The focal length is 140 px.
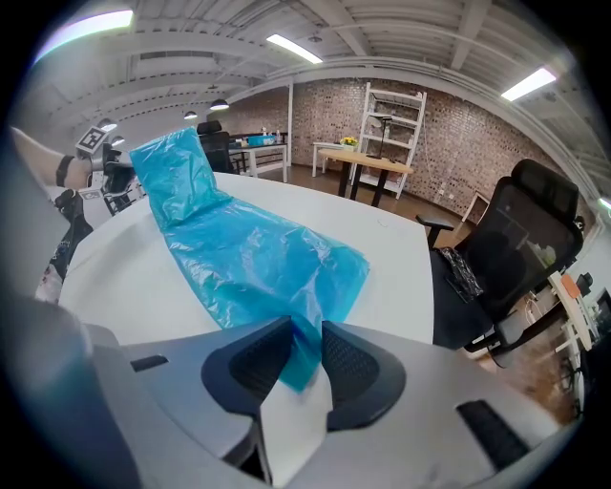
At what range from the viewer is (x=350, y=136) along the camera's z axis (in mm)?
2776

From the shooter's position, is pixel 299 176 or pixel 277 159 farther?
pixel 277 159

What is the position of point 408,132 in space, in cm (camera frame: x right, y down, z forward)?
(204.8, -234.3, 209.1)

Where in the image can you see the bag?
[242,253]

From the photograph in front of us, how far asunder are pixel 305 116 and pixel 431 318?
453.0cm

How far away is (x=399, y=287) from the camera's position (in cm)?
14.0

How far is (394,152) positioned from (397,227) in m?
3.494

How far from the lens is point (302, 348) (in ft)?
0.325

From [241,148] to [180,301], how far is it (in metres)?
2.628

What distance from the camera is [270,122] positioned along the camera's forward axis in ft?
11.445

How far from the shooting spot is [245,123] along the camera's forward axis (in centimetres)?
387.2

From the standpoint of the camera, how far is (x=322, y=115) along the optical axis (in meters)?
2.778

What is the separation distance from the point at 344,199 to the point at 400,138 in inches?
135.89

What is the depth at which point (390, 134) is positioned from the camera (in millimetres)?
2304

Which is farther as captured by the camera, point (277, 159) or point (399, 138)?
point (277, 159)

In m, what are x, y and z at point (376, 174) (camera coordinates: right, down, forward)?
(1.626, -1.718, 2.973)

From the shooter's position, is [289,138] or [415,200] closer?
[415,200]

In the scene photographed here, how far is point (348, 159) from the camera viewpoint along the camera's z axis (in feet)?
3.413
